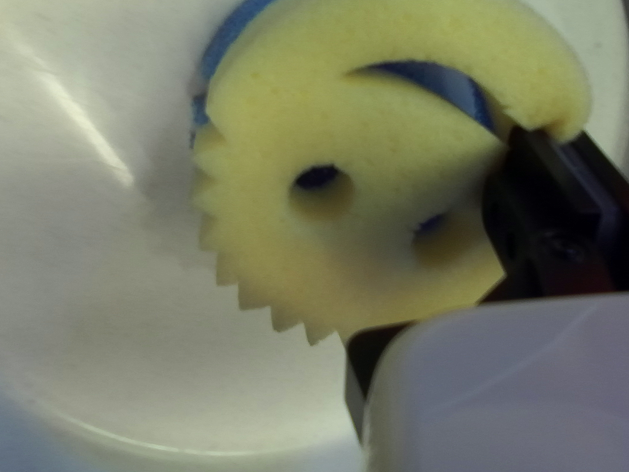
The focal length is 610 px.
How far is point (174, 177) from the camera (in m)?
0.175
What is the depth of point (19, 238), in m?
0.170
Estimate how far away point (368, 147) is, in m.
0.142
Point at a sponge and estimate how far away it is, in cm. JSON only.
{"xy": [344, 161], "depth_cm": 14.4}
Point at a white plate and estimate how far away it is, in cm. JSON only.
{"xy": [57, 343], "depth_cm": 18.7}
